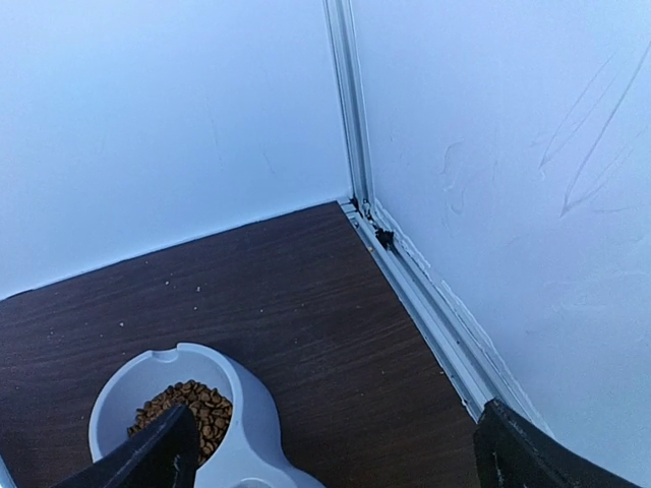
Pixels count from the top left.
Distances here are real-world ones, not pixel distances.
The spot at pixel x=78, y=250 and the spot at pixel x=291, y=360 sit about 46 cm from each other.
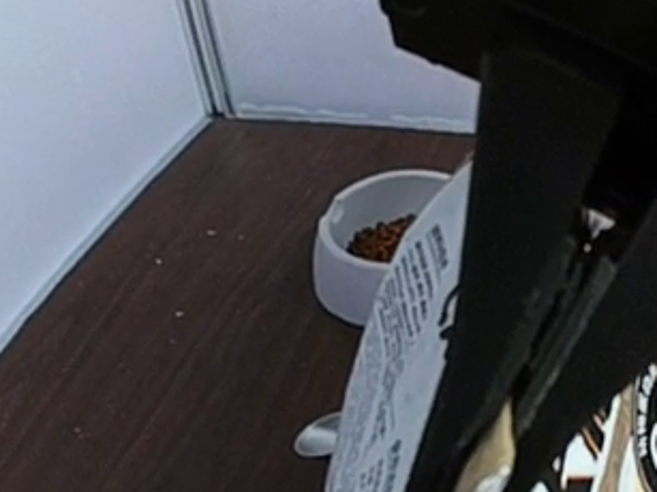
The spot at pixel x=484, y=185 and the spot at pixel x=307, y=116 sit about 80 cm from each other.
